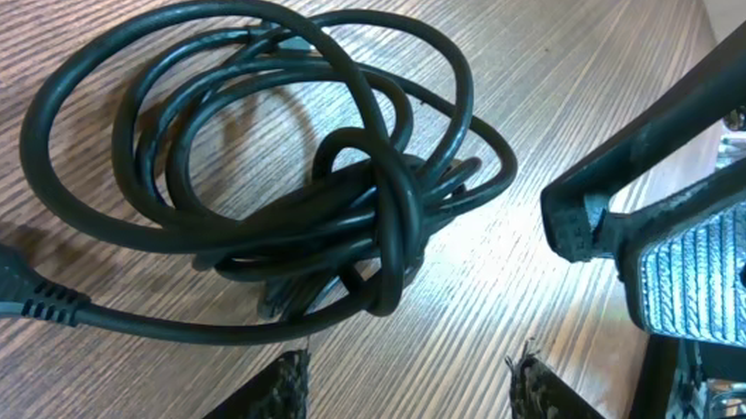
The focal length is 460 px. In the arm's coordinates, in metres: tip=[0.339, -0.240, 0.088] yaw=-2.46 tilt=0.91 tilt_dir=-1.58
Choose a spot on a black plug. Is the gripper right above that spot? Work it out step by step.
Black plug: at (7, 291)
Going straight down, the gripper lands at: (239, 342)
Gap right in the image ≈ -0.069 m
Gap up in the image ≈ 0.016 m
Image right, in the arm's axes = (cos(yaw), sin(yaw)) = (cos(-2.46), sin(-2.46)) = (-0.777, -0.630)
Image up, in the arm's axes = (-sin(yaw), cos(yaw)) = (0.630, -0.777)
Move = gap right × image right + gap up × image up = -0.069 × (-0.777, -0.630) + 0.016 × (0.630, -0.777) = (0.064, 0.031) m
New position = tip + move = (0.339, -0.240) + (0.064, 0.031) = (0.403, -0.209) m
Length of the move = √(0.064² + 0.031²) = 0.071 m
Lined up (within 0.02 m)? 0.071 ≥ 0.02, so no
